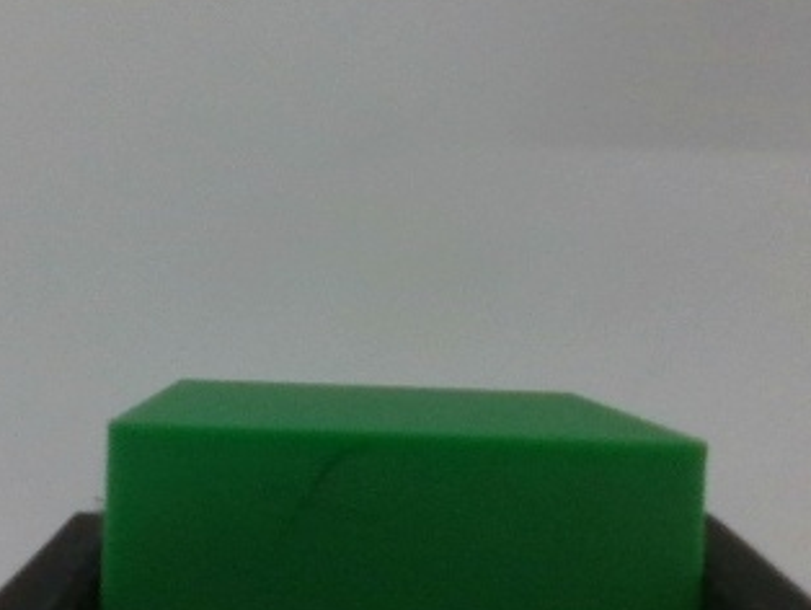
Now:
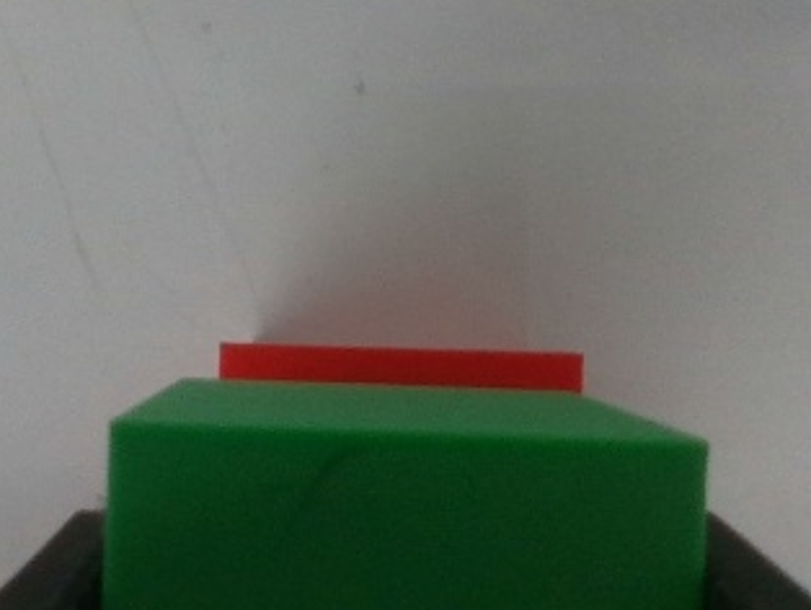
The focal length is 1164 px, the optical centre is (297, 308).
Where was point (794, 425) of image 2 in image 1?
out of view
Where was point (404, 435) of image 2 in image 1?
on the gripper
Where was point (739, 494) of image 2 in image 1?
out of view
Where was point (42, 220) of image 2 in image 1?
out of view
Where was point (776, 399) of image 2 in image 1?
out of view
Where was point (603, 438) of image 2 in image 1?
on the gripper
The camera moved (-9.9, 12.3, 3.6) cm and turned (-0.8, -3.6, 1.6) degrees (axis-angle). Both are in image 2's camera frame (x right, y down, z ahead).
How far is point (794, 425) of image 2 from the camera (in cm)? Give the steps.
Same point in image 1: out of view, so can't triangulate
Depth by eye ≈ 20.5 cm
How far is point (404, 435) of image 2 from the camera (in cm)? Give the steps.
Same point in image 1: it moves with the camera, so can't triangulate
Depth by eye ≈ 10.8 cm
